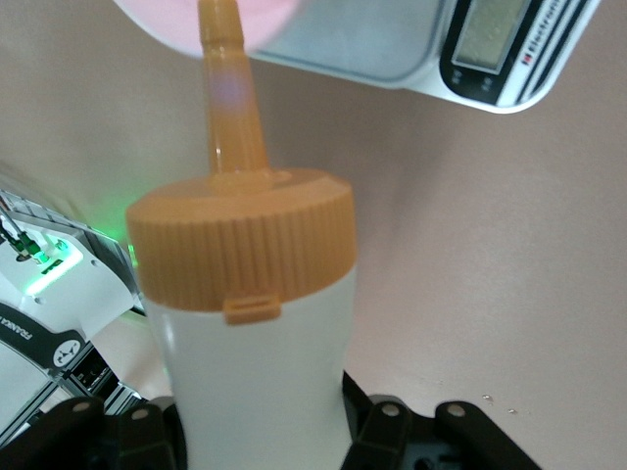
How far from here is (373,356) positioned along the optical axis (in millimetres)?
425

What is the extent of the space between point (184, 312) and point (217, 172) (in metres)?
0.243

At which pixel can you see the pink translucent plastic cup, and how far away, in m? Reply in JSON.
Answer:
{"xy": [245, 20], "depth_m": 0.193}

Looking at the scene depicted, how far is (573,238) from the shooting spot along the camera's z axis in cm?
23.6

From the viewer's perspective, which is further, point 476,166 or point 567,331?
point 567,331

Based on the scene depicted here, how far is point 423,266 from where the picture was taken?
0.304 metres

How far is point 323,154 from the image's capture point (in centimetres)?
27.1

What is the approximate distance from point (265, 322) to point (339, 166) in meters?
0.198

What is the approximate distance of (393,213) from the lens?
0.924 ft

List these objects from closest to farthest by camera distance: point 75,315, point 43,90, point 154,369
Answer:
point 43,90, point 75,315, point 154,369

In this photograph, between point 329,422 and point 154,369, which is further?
point 154,369

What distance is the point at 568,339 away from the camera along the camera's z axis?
11.51 inches

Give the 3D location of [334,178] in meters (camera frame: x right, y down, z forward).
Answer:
(0.014, -0.042, 0.278)

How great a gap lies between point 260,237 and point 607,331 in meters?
0.298

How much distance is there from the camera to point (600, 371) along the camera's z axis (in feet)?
0.986

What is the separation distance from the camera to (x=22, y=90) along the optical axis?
0.365 m

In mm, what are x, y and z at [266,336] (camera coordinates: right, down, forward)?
(-12, 24, 92)

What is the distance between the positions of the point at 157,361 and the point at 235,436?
0.768 meters
